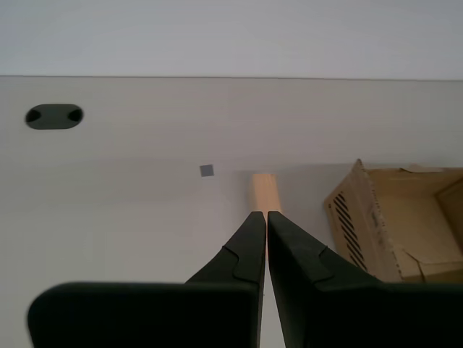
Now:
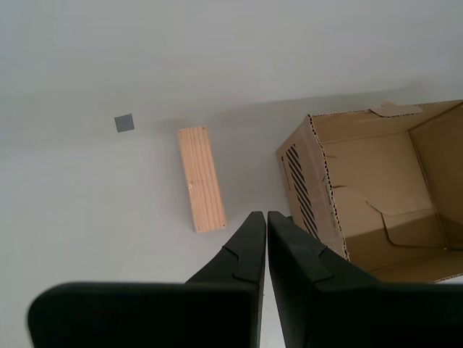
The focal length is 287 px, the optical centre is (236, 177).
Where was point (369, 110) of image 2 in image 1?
[400, 169]
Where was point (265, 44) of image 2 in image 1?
[313, 123]
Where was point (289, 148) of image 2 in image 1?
[337, 195]
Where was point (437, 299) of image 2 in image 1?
on the gripper
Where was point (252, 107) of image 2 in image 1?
[304, 167]
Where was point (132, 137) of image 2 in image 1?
[211, 183]
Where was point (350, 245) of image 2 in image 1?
hidden
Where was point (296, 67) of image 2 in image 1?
[338, 140]
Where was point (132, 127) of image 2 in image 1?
[212, 174]
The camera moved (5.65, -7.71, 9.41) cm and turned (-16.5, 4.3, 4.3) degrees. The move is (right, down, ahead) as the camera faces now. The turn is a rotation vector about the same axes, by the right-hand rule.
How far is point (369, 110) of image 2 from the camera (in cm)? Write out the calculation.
In image 1: (400, 169)
Lens distortion: small
With the camera's turn undone = (400, 169) rotated by (16.5, -4.3, -4.3) degrees = (377, 73)
Parallax in y = 73 - 110 = -37 px
Pixels from centre = 73 - 177 = -104 px
Depth = (focal length * move down - pixels from centre * move ahead) / parallax = (287 * (-7.71) - (-104) * 9.41) / (-37) = (-2212.77 - (-978.64)) / (-37) = -1234.13 / (-37) = 33.4 cm
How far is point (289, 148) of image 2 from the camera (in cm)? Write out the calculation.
In image 1: (337, 195)
Lens distortion: small
With the camera's turn undone = (337, 195) rotated by (16.5, -4.3, -4.3) degrees = (314, 105)
Parallax in y = 105 - 148 = -43 px
Pixels from centre = 105 - 177 = -72 px
Depth = (focal length * move down - pixels from centre * move ahead) / parallax = (287 * (-7.71) - (-72) * 9.41) / (-43) = (-2212.77 - (-677.52)) / (-43) = -1535.25 / (-43) = 35.7 cm
